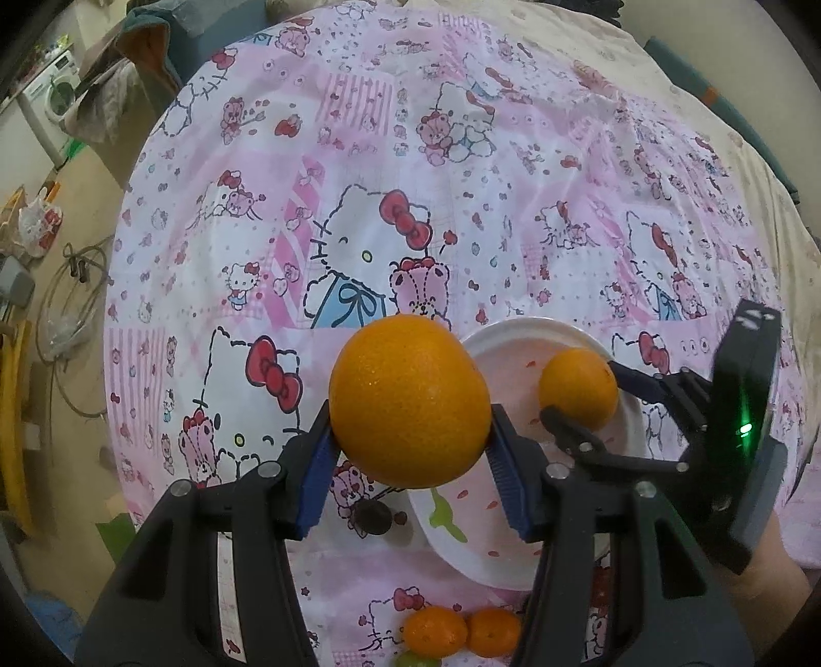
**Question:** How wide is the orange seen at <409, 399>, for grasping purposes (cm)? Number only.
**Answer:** 5.0

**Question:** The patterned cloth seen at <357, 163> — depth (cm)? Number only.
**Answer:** 26.5

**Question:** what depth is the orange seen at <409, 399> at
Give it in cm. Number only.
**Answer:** 8.5

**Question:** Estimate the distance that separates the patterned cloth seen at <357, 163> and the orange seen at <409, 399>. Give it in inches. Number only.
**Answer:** 10.1

